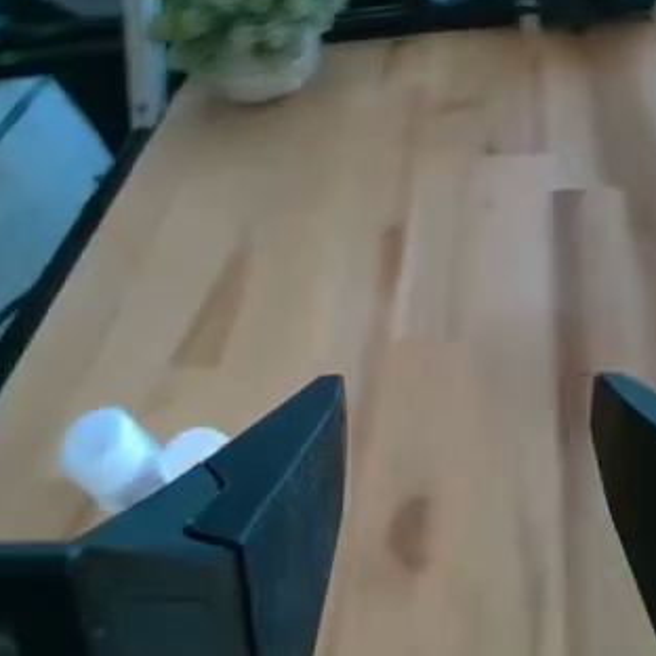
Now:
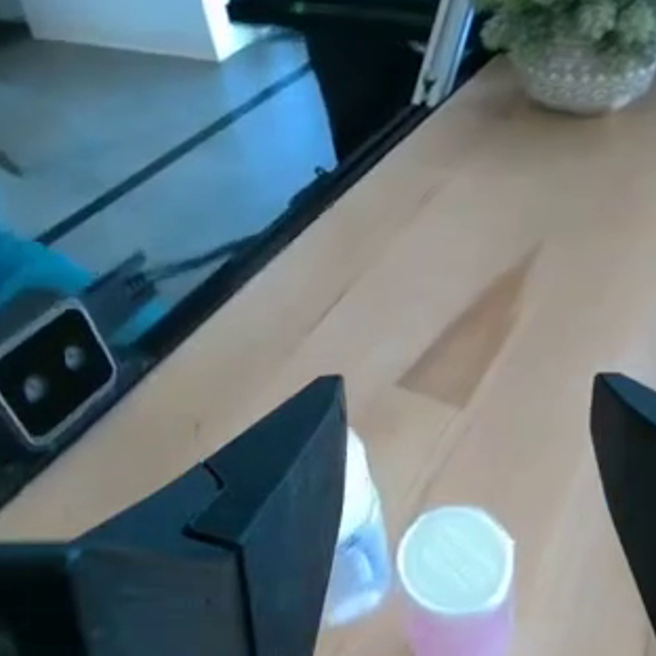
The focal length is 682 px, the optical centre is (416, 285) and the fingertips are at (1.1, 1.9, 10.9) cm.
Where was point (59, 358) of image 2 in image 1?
out of view
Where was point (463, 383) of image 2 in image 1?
[215, 348]
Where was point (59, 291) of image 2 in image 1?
out of view
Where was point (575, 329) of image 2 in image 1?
[287, 282]
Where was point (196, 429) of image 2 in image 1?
[39, 449]
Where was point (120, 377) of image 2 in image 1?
out of view
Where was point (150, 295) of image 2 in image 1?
out of view
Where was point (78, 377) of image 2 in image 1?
out of view
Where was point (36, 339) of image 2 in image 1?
out of view
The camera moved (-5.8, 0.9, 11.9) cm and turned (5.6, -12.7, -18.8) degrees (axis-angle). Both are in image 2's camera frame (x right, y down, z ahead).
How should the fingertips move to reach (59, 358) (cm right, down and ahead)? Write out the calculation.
Same point in image 1: out of view, so can't triangulate
Depth: about 25.4 cm
Right of the camera = (x - centre x) * depth / focal length = (59 - 416) * 25.4 / 682 = -13.3 cm
Down from the camera = (y - centre y) * depth / focal length = (358 - 285) * 25.4 / 682 = 2.7 cm
Offset = (right, down, depth) - fingertips = (-13.3, 2.7, 25.4) - (1.1, 1.9, 10.9) = (-14.4, 0.8, 14.5) cm
If I closed now, would that point be between the fingertips? no
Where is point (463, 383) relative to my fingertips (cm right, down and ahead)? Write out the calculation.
Same point in image 1: (215, 348)
Lens distortion: small
Without the rotation = (215, 348) rotated by (-5.6, 12.7, 18.8) degrees = (348, 369)
Shift in x = 348 - 463 = -115 px
Pixels from centre = 348 - 416 = -68 px
Depth = (focal length * move right - pixels from centre * move ahead) / shift = (682 * (-5.8) - (-68) * 11.9) / (-115) = (-3955.6 - (-809.2)) / (-115) = -3146.4 / (-115) = 27.4 cm
Right of the camera = (x - centre x) * depth / focal length = (463 - 416) * 27.4 / 682 = 1.9 cm
Down from the camera = (y - centre y) * depth / focal length = (383 - 285) * 27.4 / 682 = 3.9 cm
Offset = (right, down, depth) - fingertips = (1.9, 3.9, 27.4) - (1.1, 1.9, 10.9) = (0.8, 2.0, 16.5) cm
If I closed now, would that point be between the fingertips? no
